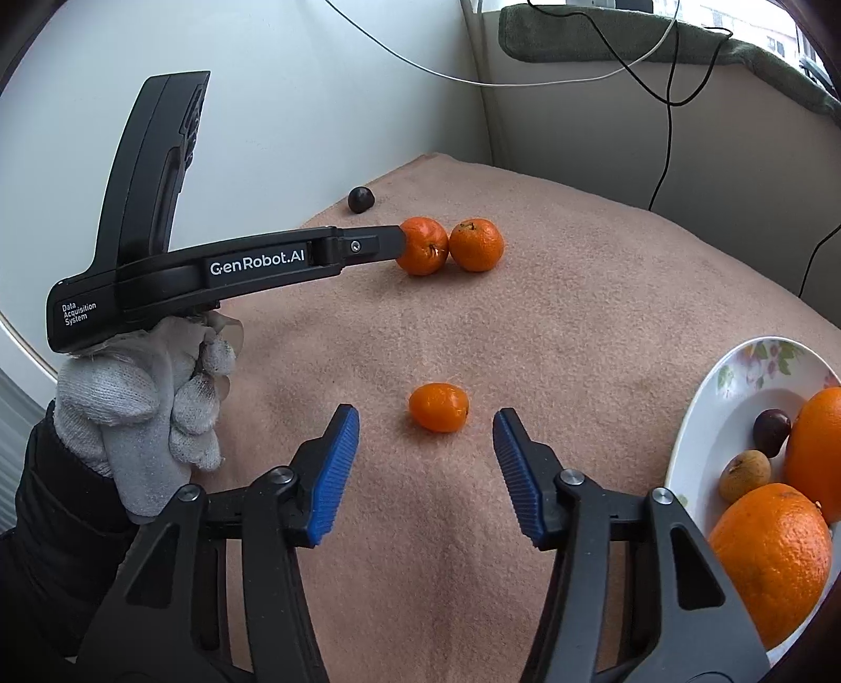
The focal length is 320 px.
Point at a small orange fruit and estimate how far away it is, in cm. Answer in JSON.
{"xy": [439, 406], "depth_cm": 14.4}
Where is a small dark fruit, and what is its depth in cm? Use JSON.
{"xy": [360, 197], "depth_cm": 29.9}
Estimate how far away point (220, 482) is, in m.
0.156
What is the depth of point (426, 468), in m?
0.142
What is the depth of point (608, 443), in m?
0.128
